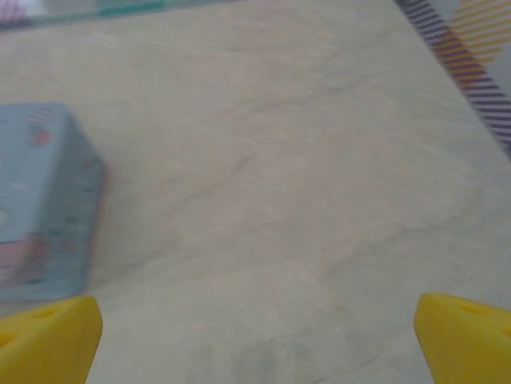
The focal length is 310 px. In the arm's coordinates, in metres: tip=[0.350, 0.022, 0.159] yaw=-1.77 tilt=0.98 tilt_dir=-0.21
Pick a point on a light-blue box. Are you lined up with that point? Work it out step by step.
Light-blue box: pixel (44, 200)
Spot straight below the gripper: (254, 346)
Error right in the image ~ -0.130 m
Error up in the image ~ 0.078 m
Image right, in the arm's axes = (cos(yaw), sin(yaw)) = (cos(-1.77), sin(-1.77)) = (-0.198, -0.980)
Image up, in the arm's axes = (-sin(yaw), cos(yaw)) = (0.980, -0.198)
Move = error right * image right + error up * image up = -0.130 * (-0.198, -0.980) + 0.078 * (0.980, -0.198) = (0.102, 0.112) m
Goal = tip + move = (0.350, 0.022) + (0.102, 0.112) = (0.452, 0.134) m
Length of the move = sqrt(0.102**2 + 0.112**2) = 0.151 m
Lined up (within 0.02 m)? 0.151 >= 0.02, so no
